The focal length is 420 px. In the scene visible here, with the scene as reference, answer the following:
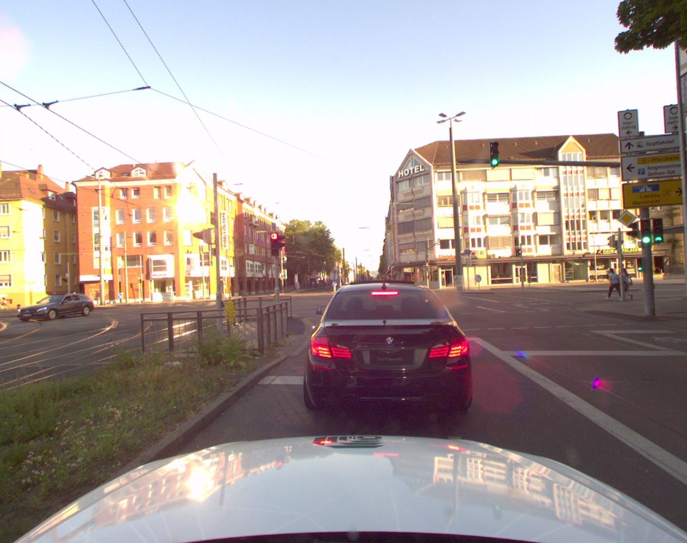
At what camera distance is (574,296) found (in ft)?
79.7

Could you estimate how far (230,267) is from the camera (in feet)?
225

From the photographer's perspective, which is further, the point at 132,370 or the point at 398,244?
the point at 398,244

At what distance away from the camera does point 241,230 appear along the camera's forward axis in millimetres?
76612

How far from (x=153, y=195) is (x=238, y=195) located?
21.2m

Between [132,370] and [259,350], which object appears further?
[259,350]

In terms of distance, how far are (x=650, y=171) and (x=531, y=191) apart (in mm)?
46158

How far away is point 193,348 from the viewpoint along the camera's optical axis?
9.37 meters

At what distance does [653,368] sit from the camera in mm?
6504

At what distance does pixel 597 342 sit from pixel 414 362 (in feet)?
23.3

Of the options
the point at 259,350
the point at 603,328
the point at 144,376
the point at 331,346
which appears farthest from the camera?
the point at 603,328

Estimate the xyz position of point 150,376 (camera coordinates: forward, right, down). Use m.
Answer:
(6.40, -2.96, 1.58)

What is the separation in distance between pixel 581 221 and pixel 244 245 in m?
54.2

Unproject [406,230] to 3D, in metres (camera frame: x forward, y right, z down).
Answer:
(60.59, 9.11, -5.75)

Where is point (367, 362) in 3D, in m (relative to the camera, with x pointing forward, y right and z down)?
(4.04, 0.24, 0.87)

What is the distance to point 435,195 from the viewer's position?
5698 centimetres

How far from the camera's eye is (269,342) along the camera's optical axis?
27.9ft

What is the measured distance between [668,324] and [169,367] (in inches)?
506

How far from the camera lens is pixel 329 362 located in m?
4.08

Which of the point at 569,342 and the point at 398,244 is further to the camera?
the point at 398,244

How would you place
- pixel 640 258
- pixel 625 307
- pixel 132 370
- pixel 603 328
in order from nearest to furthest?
pixel 132 370 → pixel 603 328 → pixel 625 307 → pixel 640 258

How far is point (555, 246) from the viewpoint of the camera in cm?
5703

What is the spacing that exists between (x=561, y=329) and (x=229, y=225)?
63.7 m
